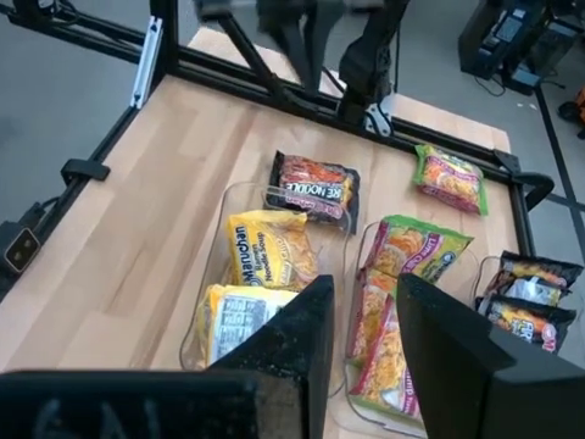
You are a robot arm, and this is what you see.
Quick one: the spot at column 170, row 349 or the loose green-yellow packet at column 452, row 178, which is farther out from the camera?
Comparing the loose green-yellow packet at column 452, row 178 with the spot at column 170, row 349, the object at greater depth is the loose green-yellow packet at column 452, row 178.
